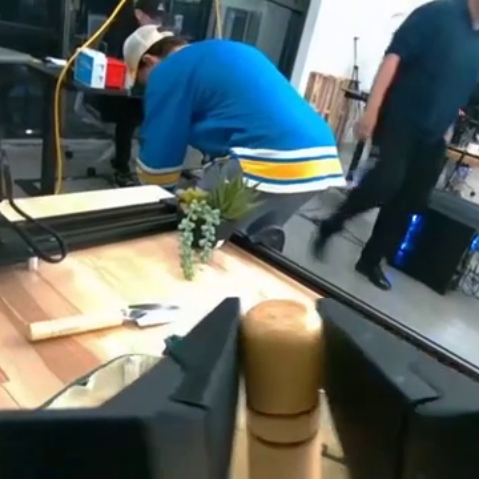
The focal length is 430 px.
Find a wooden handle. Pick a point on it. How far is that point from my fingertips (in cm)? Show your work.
Where the fingertips would meet: at (286, 314), depth ≈ 10.9 cm
Wooden handle: at (53, 327), depth ≈ 42.3 cm
Ahead = object depth − fingertip depth = 42.3 − 10.9 = 31.4 cm
Right of the fingertips ≈ -19.8 cm
Down from the fingertips ≈ 6.8 cm
Distance = √(ahead² + right² + down²) = √(31.4² + (-19.8)² + 6.8²) = 37.7 cm
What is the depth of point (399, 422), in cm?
6.3
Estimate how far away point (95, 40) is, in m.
2.218
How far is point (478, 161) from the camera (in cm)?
271.5
